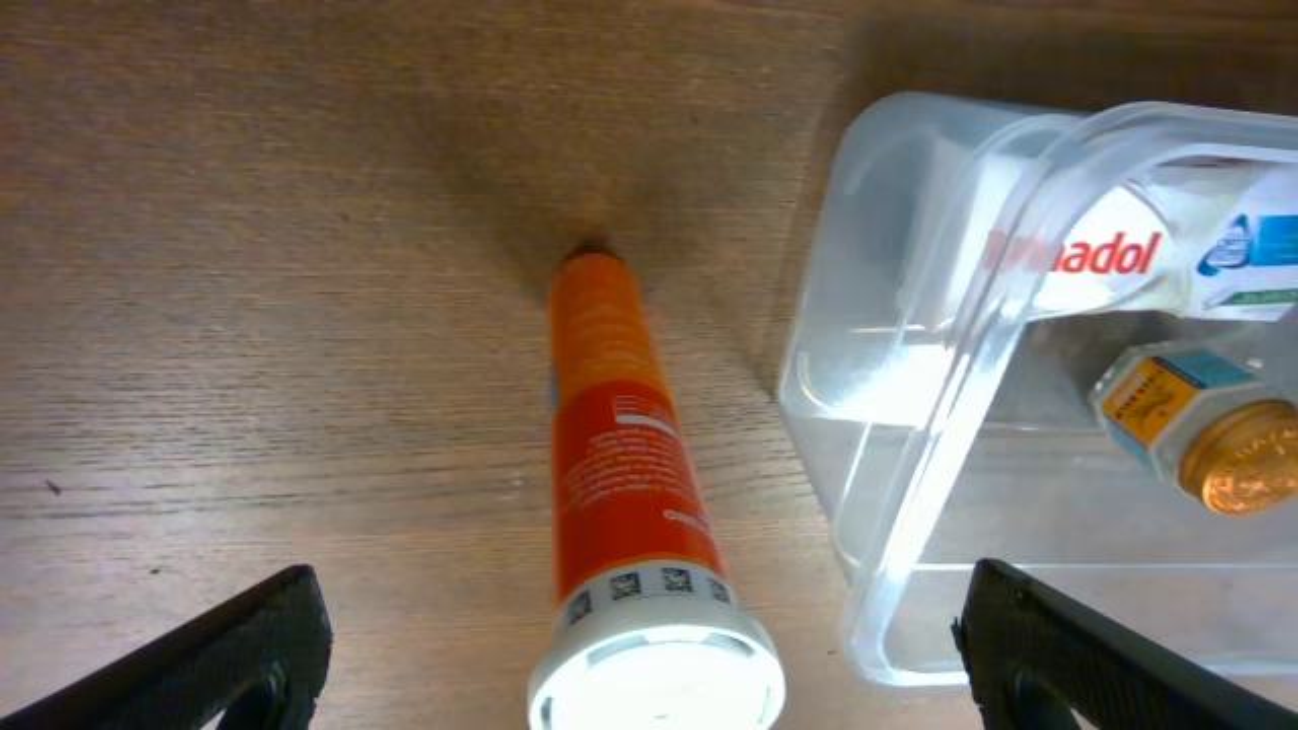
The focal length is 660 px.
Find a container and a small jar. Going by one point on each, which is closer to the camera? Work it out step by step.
Container: at (966, 424), depth: about 12.2 cm
Small jar: at (1191, 414), depth: about 21.2 cm
Compare the depths: 12.2 < 21.2
Closer to the camera: container
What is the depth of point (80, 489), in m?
0.217
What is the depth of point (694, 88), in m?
0.181
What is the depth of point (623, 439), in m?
0.120
